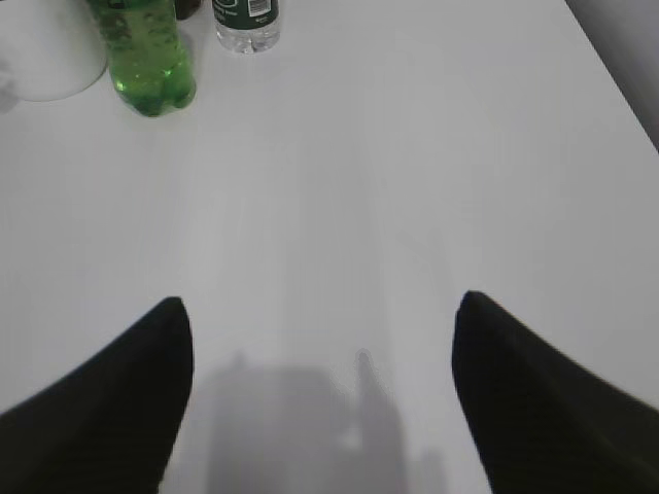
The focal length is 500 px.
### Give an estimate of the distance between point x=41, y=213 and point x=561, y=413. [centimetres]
About 33.6 centimetres.

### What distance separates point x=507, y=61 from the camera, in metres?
About 0.422 metres.

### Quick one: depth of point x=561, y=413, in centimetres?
About 7.2 centimetres.

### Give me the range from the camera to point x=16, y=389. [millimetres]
About 262 millimetres.

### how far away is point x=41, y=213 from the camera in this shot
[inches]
About 12.8 inches.

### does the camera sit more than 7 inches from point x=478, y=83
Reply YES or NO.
YES.

